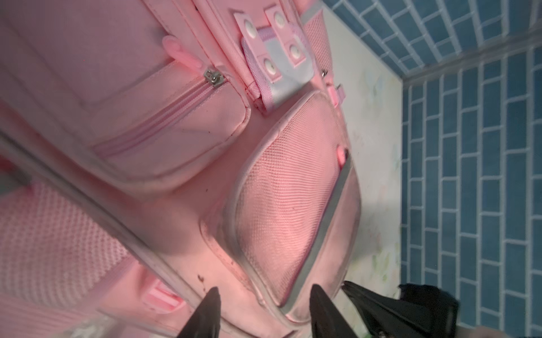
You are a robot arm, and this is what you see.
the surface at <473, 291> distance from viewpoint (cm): 55
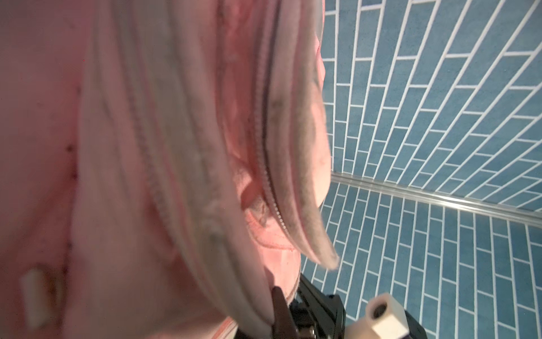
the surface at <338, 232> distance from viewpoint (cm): 77
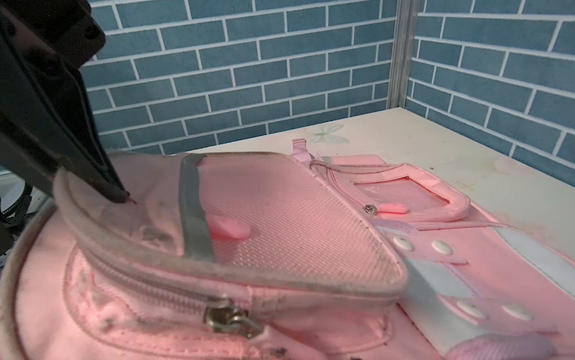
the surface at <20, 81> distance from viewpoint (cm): 9
